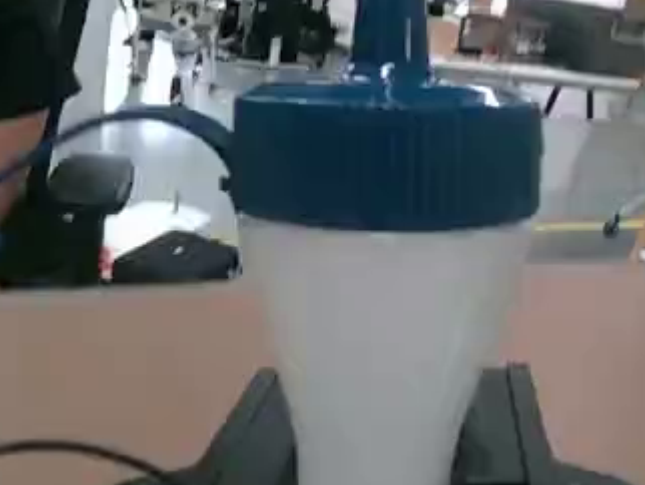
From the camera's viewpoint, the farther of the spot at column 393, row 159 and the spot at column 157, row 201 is the spot at column 157, row 201.
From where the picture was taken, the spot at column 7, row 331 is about 0.417m away.
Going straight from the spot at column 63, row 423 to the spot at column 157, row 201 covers 2.581m.
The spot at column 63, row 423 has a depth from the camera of 0.349m.
